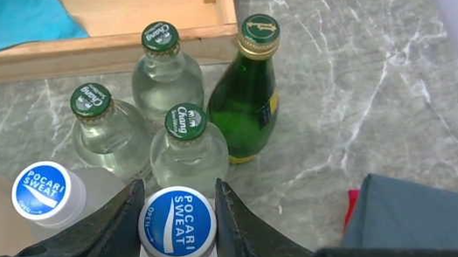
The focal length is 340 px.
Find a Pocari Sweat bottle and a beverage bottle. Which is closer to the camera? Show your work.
Pocari Sweat bottle: pixel (170, 232), depth: about 12.4 cm
Beverage bottle: pixel (243, 100), depth: about 27.5 cm
Comparison: 12.4 < 27.5
Closer to the camera: Pocari Sweat bottle
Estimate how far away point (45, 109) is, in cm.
41.8
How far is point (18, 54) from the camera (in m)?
0.388
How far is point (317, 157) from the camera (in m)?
0.385
